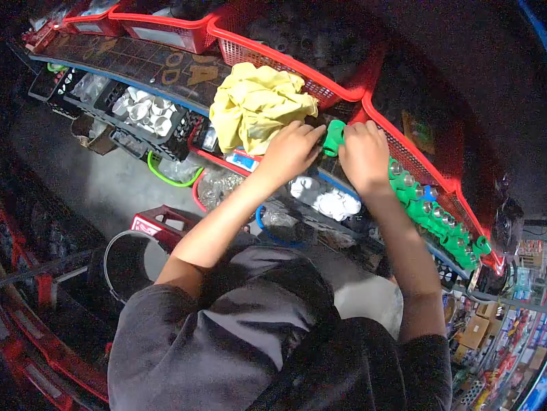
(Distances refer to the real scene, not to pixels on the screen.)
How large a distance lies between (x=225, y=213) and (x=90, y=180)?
135.4cm

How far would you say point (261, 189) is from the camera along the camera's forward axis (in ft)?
1.00

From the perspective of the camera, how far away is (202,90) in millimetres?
340

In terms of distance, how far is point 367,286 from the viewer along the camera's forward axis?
142.0 cm

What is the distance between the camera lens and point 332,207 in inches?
24.57

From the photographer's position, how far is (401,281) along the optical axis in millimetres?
282

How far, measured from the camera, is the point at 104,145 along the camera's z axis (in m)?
0.97

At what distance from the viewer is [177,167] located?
3.345 ft

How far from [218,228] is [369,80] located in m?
0.34

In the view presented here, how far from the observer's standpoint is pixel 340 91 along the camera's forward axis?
0.866 ft

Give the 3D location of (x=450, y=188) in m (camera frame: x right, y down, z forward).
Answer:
(0.352, -0.038, 0.308)

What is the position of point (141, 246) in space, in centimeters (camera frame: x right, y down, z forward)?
(-52.6, 15.6, 70.6)

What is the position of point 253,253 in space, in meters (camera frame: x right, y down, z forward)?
(-0.039, 0.092, 0.394)

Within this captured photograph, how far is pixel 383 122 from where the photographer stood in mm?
280

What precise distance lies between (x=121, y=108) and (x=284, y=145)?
66.2 cm

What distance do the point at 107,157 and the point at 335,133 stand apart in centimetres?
138.4

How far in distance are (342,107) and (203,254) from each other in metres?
0.39
